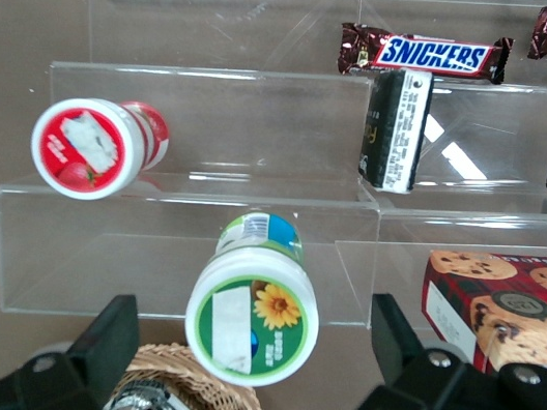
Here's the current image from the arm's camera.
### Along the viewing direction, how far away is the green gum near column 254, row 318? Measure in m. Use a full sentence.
From the lens, the green gum near column 254, row 318 is about 0.160 m away.

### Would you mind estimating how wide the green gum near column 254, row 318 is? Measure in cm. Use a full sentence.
Measured across, the green gum near column 254, row 318 comes to 5.3 cm.

